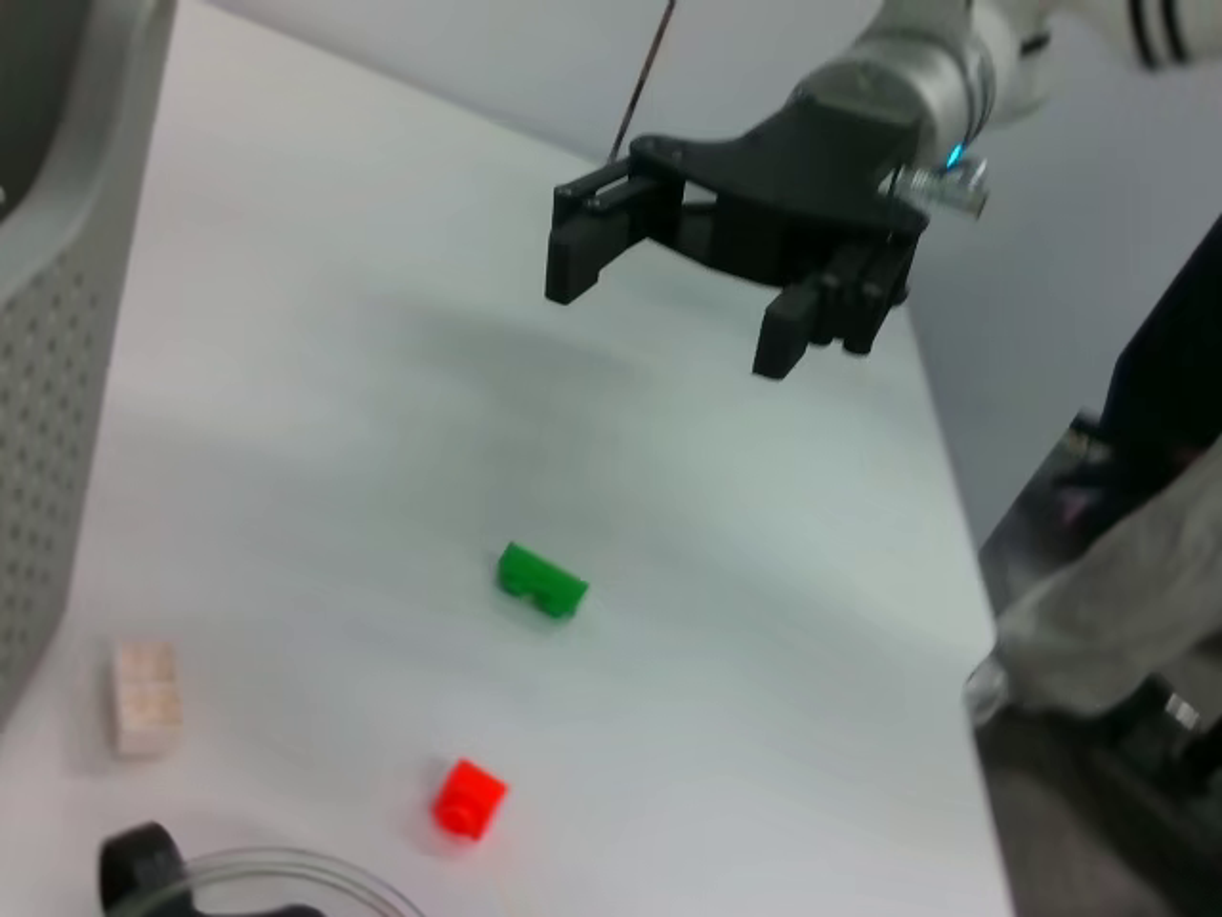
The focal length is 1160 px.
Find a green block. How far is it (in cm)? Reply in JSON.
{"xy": [527, 577], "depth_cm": 40.6}
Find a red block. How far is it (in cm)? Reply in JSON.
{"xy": [468, 801], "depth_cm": 32.0}
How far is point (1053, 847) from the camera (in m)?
1.21
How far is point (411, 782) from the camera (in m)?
0.34
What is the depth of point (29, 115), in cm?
28.1
